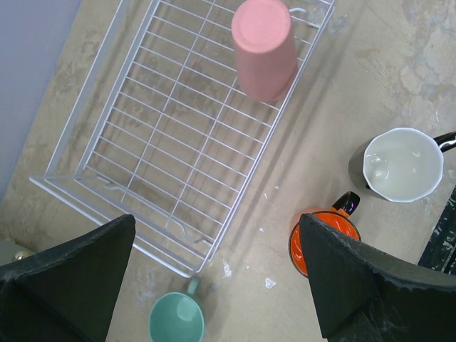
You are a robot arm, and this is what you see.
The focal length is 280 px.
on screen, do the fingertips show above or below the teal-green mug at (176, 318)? Above
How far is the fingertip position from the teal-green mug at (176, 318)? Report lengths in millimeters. About 380 millimeters
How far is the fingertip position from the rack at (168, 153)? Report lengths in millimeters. About 344 millimeters
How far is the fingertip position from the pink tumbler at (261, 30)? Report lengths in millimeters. About 214 millimeters
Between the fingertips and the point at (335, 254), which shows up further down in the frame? The point at (335, 254)
